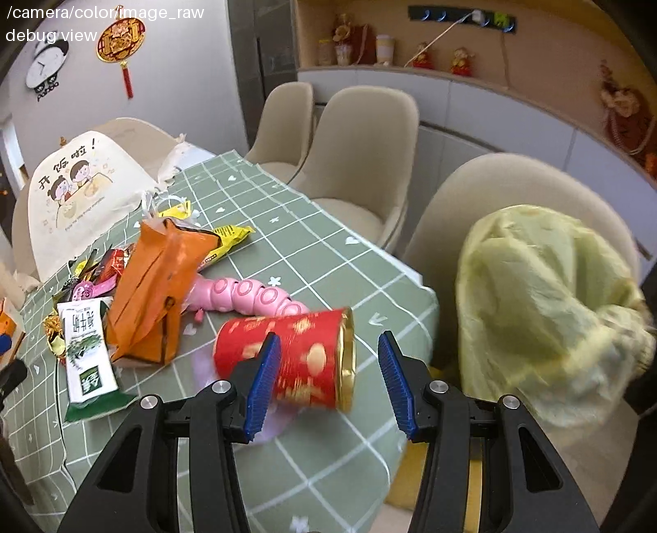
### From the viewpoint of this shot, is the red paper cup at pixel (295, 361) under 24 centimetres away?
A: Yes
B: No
A: Yes

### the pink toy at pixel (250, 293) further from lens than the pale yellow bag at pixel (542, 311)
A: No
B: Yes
B: Yes

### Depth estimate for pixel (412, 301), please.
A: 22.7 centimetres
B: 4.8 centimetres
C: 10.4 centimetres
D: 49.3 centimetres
A: 22.7 centimetres

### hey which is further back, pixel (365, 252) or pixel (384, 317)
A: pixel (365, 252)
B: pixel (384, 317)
A: pixel (365, 252)

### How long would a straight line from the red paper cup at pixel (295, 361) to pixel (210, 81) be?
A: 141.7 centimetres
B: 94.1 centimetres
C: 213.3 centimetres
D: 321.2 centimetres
C: 213.3 centimetres

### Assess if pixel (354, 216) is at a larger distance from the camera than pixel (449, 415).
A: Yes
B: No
A: Yes

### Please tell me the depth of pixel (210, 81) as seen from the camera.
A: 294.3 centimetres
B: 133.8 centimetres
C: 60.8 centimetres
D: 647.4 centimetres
B: 133.8 centimetres

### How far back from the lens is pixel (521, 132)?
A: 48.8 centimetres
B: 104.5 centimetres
A: 48.8 centimetres

